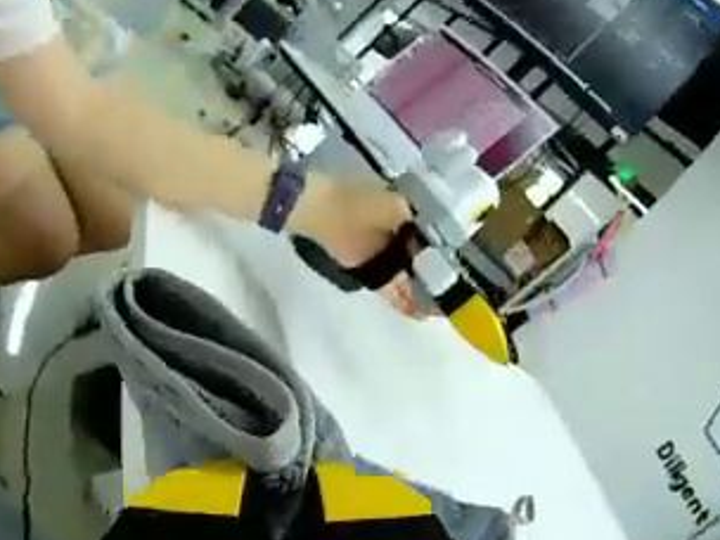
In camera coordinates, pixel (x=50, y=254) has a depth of 608 millimeters.
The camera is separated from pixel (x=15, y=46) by 263 millimeters.
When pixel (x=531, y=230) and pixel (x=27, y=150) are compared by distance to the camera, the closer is pixel (x=27, y=150).
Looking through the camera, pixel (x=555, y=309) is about 2765 millimeters away.
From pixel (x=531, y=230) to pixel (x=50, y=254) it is 3047 millimeters.
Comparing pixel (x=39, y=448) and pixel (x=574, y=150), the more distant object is pixel (x=574, y=150).
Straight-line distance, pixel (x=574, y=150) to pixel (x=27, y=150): 4014 millimeters.
